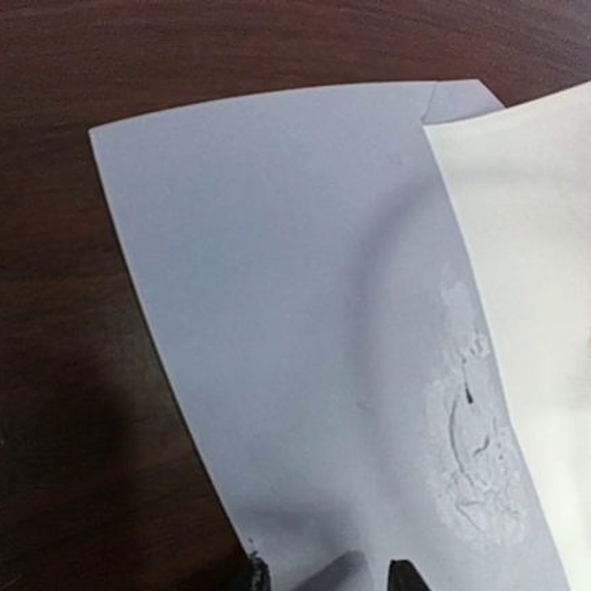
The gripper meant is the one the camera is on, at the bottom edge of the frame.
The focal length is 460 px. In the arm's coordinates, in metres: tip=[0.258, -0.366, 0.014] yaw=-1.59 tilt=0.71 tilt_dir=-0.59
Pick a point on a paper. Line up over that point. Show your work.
Paper: pixel (547, 178)
Going straight down, the gripper lands at: (315, 571)
Offset right in the picture: about 0.070 m
Offset up in the picture: about 0.109 m
Picture right, in the arm's axes = (cos(yaw), sin(yaw)) = (cos(-1.59), sin(-1.59)) = (-0.019, -1.000)
Picture up, in the arm's axes = (-sin(yaw), cos(yaw)) = (1.000, -0.019)
Move = offset right * picture right + offset up * picture up = 0.070 * (-0.019, -1.000) + 0.109 * (1.000, -0.019) = (0.108, -0.072) m
New position = tip + move = (0.258, -0.366) + (0.108, -0.072) = (0.366, -0.438) m
Length of the move = sqrt(0.108^2 + (-0.072)^2) = 0.130 m
Lined up before moving (within 0.02 m)? 0.130 >= 0.02, so no
